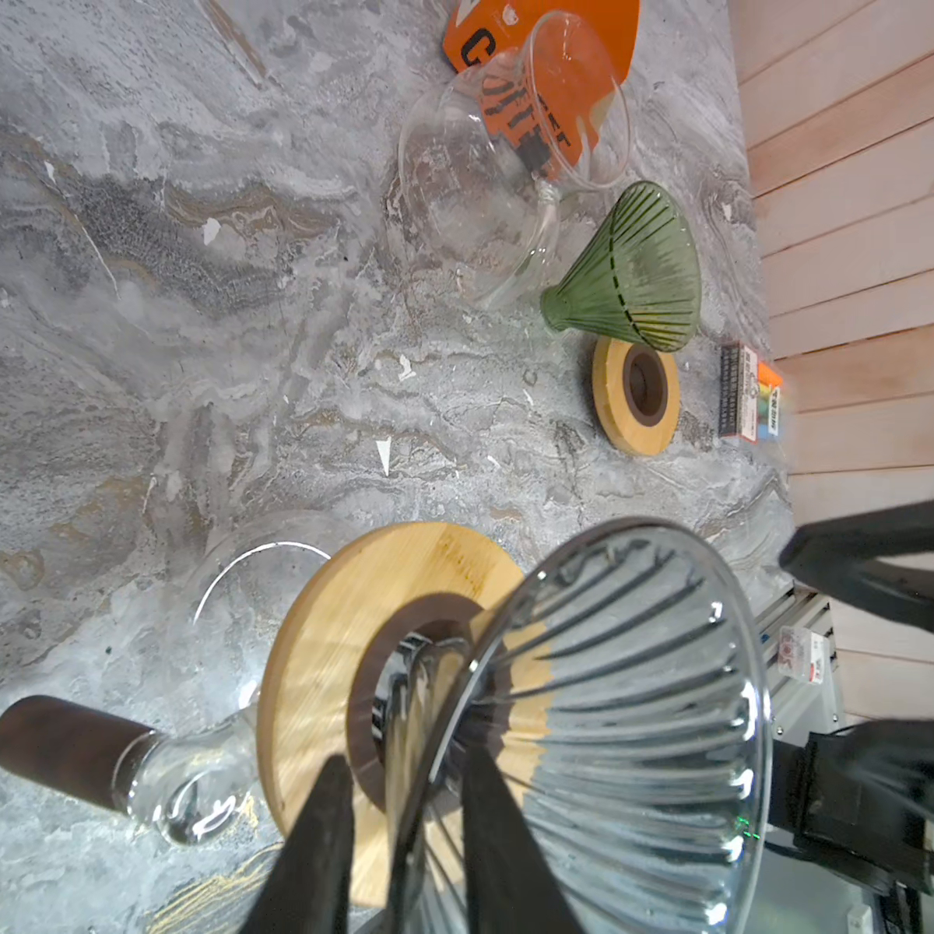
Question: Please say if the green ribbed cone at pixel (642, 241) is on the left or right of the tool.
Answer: Right

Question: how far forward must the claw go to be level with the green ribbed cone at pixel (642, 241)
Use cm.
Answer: 30.3 centimetres

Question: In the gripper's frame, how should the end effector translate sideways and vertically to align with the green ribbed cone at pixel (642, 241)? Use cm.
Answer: 15.6 centimetres right, 6.5 centimetres up

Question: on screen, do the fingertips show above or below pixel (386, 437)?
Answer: Below

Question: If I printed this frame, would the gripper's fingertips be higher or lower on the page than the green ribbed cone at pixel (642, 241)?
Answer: Lower

